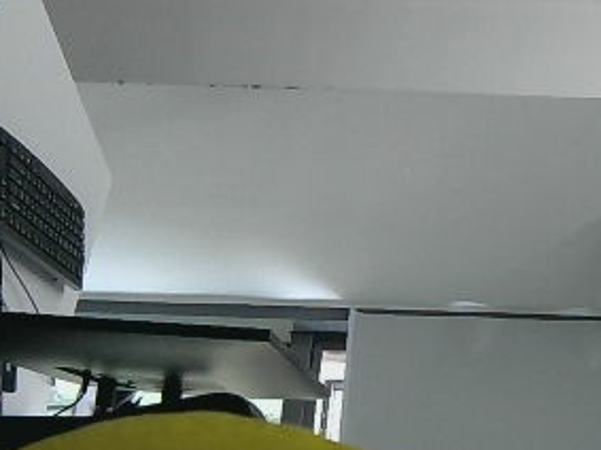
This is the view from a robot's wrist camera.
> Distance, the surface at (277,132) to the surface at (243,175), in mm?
193 mm
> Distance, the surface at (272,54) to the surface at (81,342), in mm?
1536 mm
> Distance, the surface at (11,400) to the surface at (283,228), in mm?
1475 mm
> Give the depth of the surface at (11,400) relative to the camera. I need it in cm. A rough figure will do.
136 cm
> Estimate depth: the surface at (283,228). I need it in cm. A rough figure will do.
278 cm
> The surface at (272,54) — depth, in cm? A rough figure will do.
241 cm
